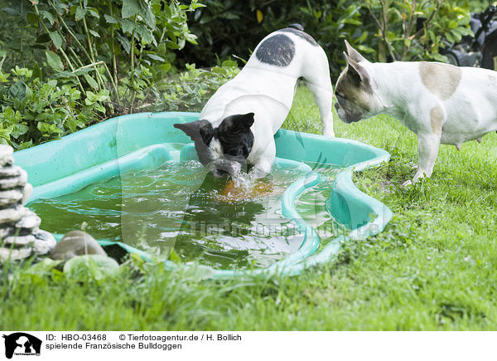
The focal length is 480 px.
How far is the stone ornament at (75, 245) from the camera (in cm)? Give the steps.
Edges: (49, 255), (103, 249)
Physical size ≈ 25.3 cm
Apparent size = sqrt((103 - 49)^2 + (255 - 249)^2) = 54 px
Depth = focal length * physical size / apparent size = 480 * 25.3 / 54 = 224.9 cm
